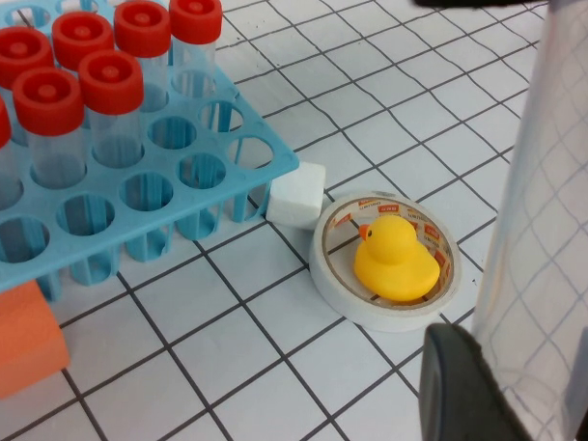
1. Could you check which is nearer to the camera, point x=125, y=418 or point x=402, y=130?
Point x=125, y=418
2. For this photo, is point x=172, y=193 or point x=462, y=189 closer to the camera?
Point x=172, y=193
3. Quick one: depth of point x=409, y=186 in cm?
43.3 cm
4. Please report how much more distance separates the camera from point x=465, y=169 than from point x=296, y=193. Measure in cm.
8.1 cm
